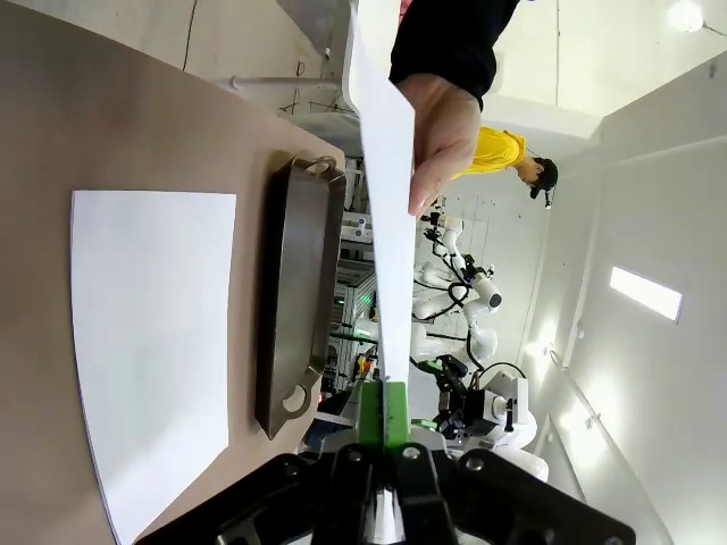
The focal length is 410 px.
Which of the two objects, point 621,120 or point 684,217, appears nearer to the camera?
point 684,217

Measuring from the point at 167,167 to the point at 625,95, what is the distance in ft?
14.90

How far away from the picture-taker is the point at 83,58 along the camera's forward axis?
6.70 inches

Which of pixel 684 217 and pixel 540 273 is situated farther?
pixel 540 273

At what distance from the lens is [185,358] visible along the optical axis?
1.163 ft

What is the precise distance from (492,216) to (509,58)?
1.88 m

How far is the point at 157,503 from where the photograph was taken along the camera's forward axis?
0.31 meters

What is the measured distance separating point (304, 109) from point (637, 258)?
2551 mm

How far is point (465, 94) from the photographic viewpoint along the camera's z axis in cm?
25.8

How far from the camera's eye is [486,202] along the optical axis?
472.9 cm

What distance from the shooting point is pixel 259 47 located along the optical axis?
6.803 feet

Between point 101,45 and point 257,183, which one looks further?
point 257,183

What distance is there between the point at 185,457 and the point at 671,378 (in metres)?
2.16

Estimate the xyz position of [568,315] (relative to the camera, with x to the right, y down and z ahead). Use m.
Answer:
(1.827, 0.218, 3.452)

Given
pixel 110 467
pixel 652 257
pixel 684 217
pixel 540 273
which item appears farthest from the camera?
pixel 540 273

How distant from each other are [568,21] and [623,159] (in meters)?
2.22

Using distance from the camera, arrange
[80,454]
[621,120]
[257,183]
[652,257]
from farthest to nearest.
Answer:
[621,120] > [652,257] > [257,183] > [80,454]

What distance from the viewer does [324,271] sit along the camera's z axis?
0.76 metres

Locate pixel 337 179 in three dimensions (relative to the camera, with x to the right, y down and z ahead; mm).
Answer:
(-57, -201, 720)

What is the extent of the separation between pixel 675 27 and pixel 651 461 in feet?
14.12

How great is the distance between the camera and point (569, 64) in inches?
136.14

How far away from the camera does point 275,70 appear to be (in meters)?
2.36

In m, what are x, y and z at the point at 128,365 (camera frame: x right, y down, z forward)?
(-0.183, 0.056, 0.272)
